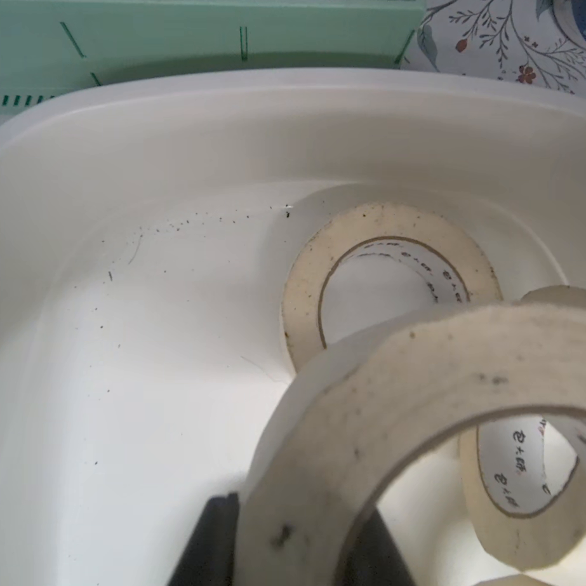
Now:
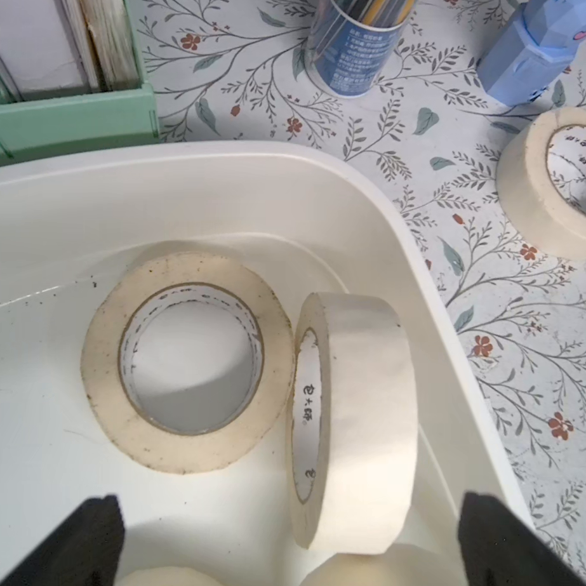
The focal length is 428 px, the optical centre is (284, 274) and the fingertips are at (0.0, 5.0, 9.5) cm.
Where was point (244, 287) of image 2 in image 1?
[461, 257]
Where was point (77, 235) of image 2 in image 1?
[295, 159]
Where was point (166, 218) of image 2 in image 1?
[390, 159]
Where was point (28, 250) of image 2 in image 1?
[243, 165]
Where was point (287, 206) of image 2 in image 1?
[539, 174]
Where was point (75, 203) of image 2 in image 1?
[313, 124]
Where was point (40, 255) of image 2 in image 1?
[251, 173]
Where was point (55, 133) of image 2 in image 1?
[300, 40]
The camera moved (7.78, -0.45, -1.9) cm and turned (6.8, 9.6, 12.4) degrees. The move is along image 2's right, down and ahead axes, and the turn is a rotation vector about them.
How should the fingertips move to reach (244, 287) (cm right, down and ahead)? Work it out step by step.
Match in image 1: (461, 257)
Lens distortion: small
Without the rotation = (461, 257) rotated by (-6.8, -9.6, -12.4) degrees = (380, 279)
Disparity in x = 380 - 244 = 136 px
Pixels from centre = 380 - 284 = 96 px
Depth = (focal length · move right - pixels from centre · move ahead) / disparity = (428 · 7.78 - 96 · (-1.9)) / 136 = (3329.84 - (-182.4)) / 136 = 3512.24 / 136 = 25.8 cm
Right of the camera = (x - centre x) · depth / focal length = (244 - 284) · 25.8 / 428 = -2.4 cm
Down from the camera = (y - centre y) · depth / focal length = (287 - 274) · 25.8 / 428 = 0.8 cm
Offset = (right, down, depth) - fingertips = (-2.4, 0.8, 25.8) - (0.0, 5.0, 9.5) = (-2.4, -4.2, 16.3) cm
Between the fingers? no
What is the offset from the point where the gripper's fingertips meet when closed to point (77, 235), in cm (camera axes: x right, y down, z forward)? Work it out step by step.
Match in image 1: (295, 159)
Lens distortion: small
Without the rotation = (295, 159) rotated by (-6.8, -9.6, -12.4) degrees = (205, 219)
Disparity in x = 205 - 77 = 128 px
Pixels from centre = 205 - 284 = -79 px
Depth = (focal length · move right - pixels from centre · move ahead) / disparity = (428 · 7.78 - (-79) · (-1.9)) / 128 = (3329.84 - 150.1) / 128 = 3179.74 / 128 = 24.8 cm
Right of the camera = (x - centre x) · depth / focal length = (77 - 284) · 24.8 / 428 = -12.0 cm
Down from the camera = (y - centre y) · depth / focal length = (235 - 274) · 24.8 / 428 = -2.3 cm
Offset = (right, down, depth) - fingertips = (-12.0, -2.3, 24.8) - (0.0, 5.0, 9.5) = (-12.0, -7.3, 15.3) cm
Between the fingers? no
